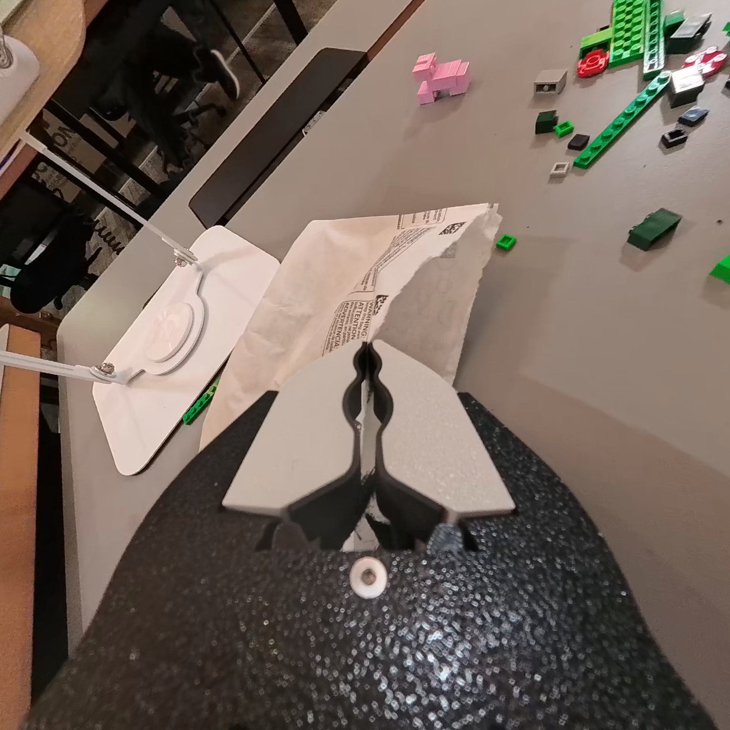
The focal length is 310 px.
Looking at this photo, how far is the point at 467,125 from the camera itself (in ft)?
0.74

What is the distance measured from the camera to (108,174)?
285.5cm

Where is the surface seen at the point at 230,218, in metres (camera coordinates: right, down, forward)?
(-0.149, -0.163, 0.341)

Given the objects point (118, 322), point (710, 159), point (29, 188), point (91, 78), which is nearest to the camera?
point (710, 159)

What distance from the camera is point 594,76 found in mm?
191

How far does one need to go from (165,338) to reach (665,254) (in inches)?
14.06

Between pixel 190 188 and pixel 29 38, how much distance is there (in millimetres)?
264

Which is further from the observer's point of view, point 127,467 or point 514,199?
point 127,467

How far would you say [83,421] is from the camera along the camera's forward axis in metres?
0.32

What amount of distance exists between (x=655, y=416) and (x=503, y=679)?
0.13 m

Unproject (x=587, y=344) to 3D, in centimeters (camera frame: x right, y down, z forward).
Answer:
(10.4, -1.0, 14.3)

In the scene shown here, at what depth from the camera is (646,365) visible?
5.15 inches

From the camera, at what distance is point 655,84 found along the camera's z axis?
0.546ft

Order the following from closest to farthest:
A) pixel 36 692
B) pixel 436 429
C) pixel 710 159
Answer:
pixel 436 429, pixel 710 159, pixel 36 692

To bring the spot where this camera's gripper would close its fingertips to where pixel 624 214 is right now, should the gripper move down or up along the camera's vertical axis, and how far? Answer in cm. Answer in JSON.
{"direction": "up", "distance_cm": 6.7}

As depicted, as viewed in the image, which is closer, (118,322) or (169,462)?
(169,462)

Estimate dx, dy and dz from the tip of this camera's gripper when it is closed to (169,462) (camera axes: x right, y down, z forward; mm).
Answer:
(-156, 87, 100)

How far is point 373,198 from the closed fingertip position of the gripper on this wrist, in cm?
15.8

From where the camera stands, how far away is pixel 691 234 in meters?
0.14

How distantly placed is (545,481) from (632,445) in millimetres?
87

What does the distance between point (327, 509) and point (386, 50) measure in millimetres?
425

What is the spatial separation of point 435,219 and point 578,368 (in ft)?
0.33

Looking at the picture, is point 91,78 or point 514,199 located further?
point 91,78

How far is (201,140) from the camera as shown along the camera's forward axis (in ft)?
7.60

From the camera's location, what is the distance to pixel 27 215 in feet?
3.71

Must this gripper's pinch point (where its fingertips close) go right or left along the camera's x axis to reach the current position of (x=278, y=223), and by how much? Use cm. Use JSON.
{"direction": "left", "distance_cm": 8.2}

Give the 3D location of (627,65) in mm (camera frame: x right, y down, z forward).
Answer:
(157, -179, 183)
